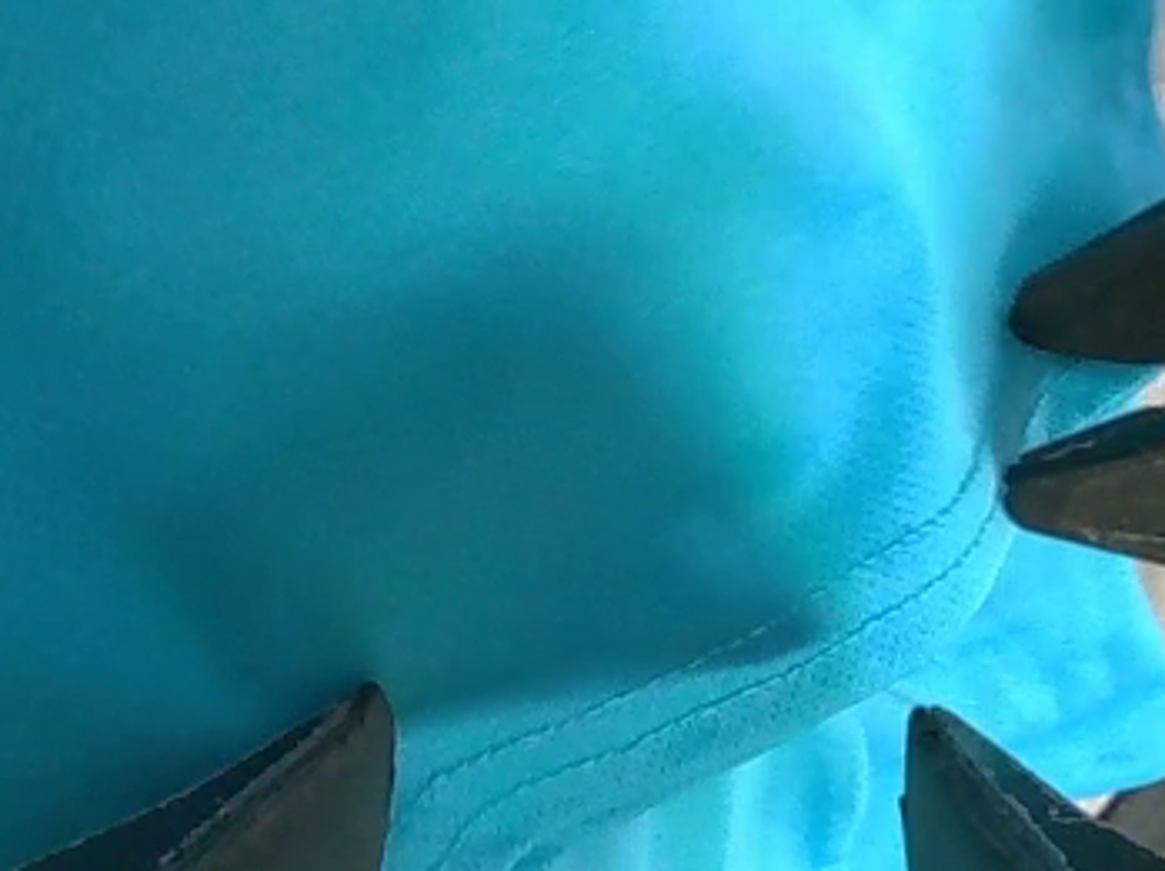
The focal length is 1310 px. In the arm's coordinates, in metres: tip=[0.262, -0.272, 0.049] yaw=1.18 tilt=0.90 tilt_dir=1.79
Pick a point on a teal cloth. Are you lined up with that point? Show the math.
Teal cloth: pixel (268, 235)
Going straight down, the gripper lands at: (547, 679)
Error right in the image ≈ -0.026 m
Error up in the image ≈ 0.055 m
Image right, in the arm's axes = (cos(yaw), sin(yaw)) = (cos(1.18), sin(1.18)) = (0.381, 0.925)
Image up, in the arm's axes = (-sin(yaw), cos(yaw)) = (-0.925, 0.381)
Move = error right × image right + error up × image up = -0.026 × (0.381, 0.925) + 0.055 × (-0.925, 0.381) = (-0.061, -0.003) m
Goal = tip + move = (0.262, -0.272) + (-0.061, -0.003) = (0.201, -0.275) m
Distance to move = √((-0.061)² + (-0.003)²) = 0.061 m
Lined up (within 0.02 m)? 0.061 ≥ 0.02, so no
